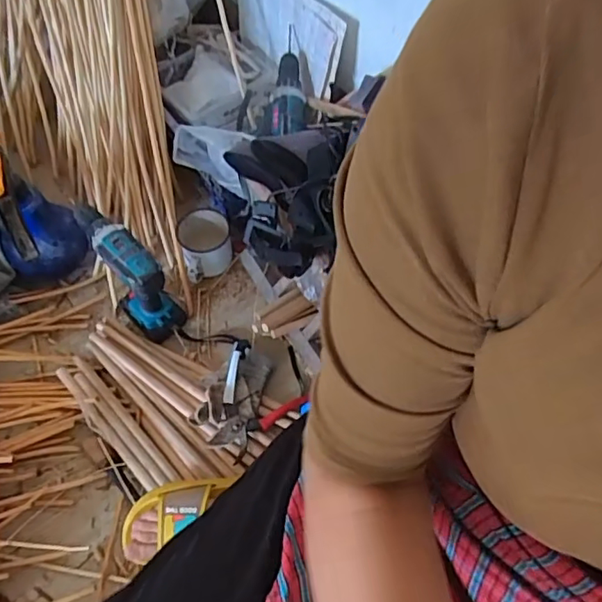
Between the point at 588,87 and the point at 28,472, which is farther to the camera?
the point at 28,472

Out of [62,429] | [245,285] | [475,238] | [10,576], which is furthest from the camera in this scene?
[245,285]

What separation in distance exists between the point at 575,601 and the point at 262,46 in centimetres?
101.6

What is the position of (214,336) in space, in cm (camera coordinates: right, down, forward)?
(-14.9, 6.1, 93.6)

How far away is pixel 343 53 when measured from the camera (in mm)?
875

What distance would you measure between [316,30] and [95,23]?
373mm

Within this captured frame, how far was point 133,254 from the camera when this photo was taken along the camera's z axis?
781mm

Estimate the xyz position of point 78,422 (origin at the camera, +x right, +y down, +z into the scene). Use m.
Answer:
(-0.344, 0.188, 0.846)

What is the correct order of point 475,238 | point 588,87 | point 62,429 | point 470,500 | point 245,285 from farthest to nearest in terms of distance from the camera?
point 245,285 > point 62,429 > point 470,500 > point 475,238 > point 588,87

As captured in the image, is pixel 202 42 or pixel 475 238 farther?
pixel 202 42

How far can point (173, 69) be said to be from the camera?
1.038 meters

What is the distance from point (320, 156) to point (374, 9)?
0.892 ft

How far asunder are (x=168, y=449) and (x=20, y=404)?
0.241 metres

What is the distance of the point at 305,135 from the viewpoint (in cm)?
79.3

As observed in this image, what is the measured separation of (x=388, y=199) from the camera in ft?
0.692

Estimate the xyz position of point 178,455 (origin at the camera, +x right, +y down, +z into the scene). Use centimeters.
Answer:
(-18.3, 23.1, 81.5)

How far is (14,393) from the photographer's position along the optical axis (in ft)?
2.812

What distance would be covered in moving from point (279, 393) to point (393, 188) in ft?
2.351

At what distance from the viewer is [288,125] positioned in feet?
3.002

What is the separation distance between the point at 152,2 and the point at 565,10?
933 mm

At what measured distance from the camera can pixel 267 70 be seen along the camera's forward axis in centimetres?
104.0

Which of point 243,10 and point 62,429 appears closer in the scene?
point 62,429

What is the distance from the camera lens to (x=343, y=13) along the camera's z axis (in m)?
0.842
